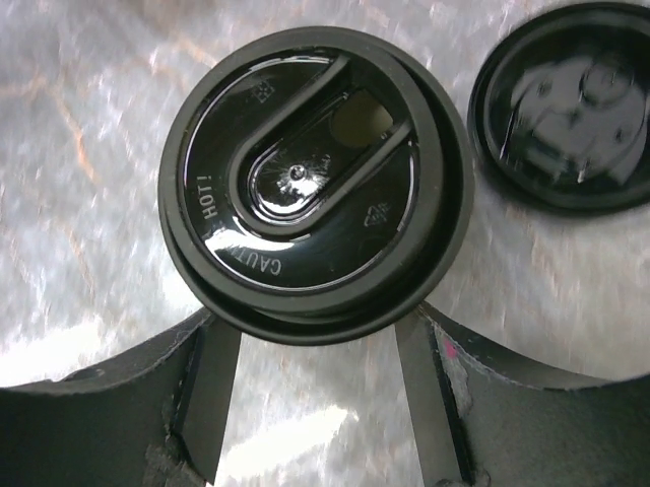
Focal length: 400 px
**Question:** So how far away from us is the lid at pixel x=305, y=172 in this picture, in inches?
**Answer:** 4.1 in

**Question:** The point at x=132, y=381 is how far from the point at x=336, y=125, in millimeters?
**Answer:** 77 mm

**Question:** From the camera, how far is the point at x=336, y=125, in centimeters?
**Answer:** 10.7 cm

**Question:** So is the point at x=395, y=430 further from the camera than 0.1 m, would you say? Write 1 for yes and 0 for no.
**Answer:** 1

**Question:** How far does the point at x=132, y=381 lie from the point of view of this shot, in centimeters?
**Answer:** 7.0 cm

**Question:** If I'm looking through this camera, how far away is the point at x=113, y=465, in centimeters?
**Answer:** 6.2 cm

